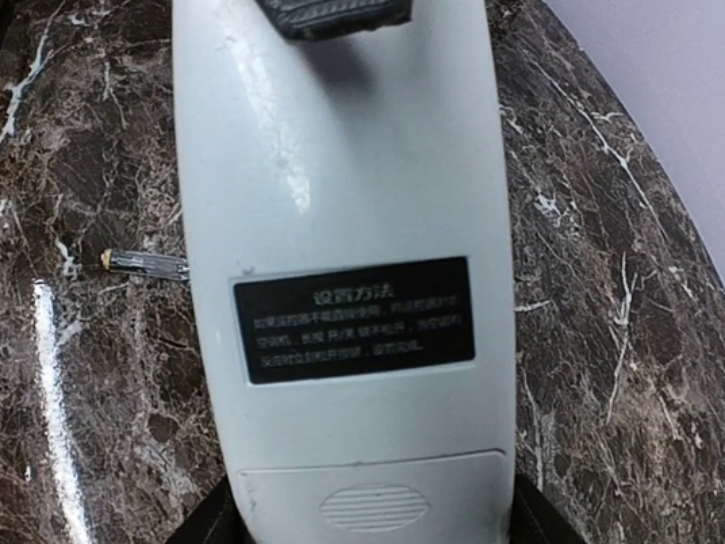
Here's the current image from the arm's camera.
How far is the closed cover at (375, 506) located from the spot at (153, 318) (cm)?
21.7 cm
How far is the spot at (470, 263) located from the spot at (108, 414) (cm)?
23.3 cm
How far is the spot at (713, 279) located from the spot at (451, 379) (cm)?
52.7 cm
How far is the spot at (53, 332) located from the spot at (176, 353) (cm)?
7.8 cm
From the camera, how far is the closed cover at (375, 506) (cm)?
7.5 cm
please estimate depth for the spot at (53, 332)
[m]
0.230 m
